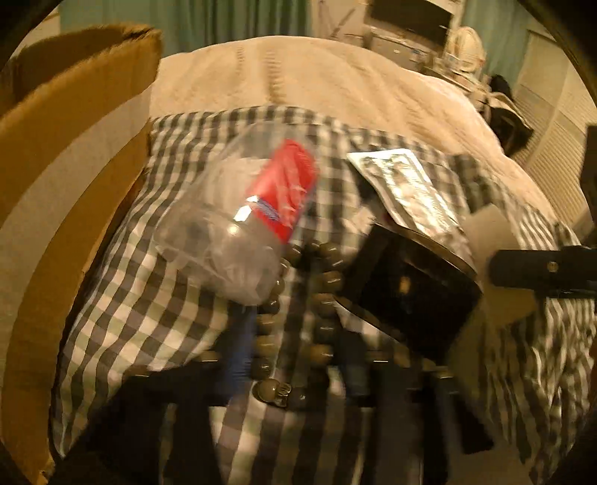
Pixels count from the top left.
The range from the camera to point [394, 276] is 9.3 cm.
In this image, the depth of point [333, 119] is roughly 18.3 cm.
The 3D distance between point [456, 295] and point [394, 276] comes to 3.2 cm.
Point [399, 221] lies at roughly 12.5 cm from the camera.
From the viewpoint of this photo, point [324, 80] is 22.7 cm away.
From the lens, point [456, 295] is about 8.3 cm away.
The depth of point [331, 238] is 13.4 cm.
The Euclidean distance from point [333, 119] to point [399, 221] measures 12.2 cm.
